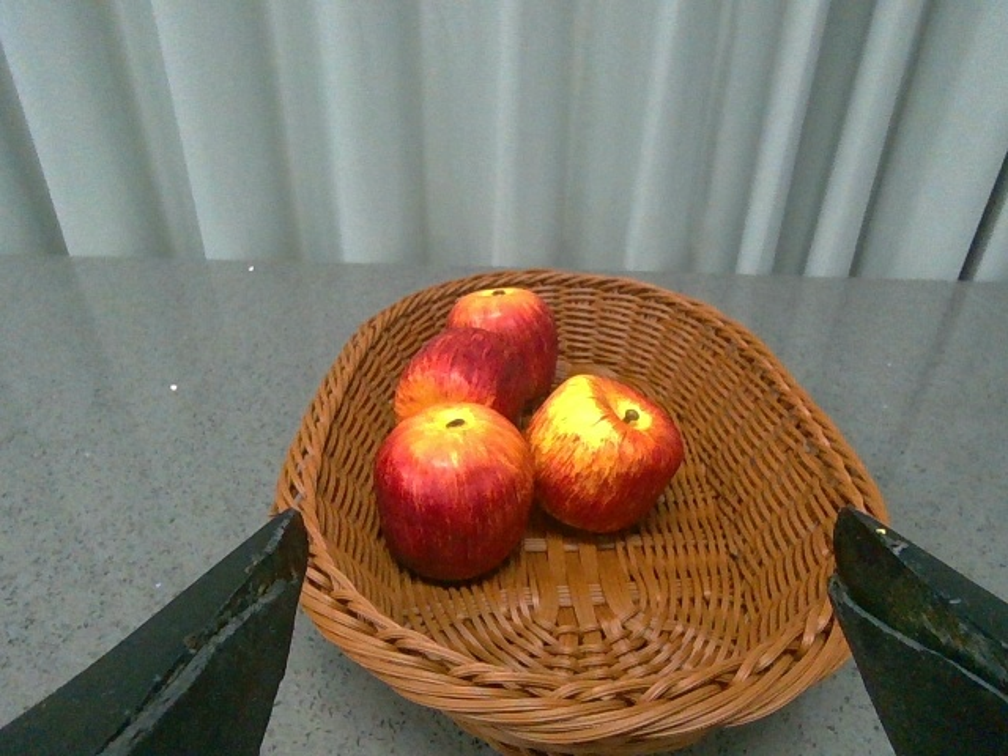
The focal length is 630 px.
Where in 3D space is the red-and-yellow apple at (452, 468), relative to the camera? Use the camera axes x right, y down, z forward and give the answer in inches.
(-0.8, 1.2, 9.4)

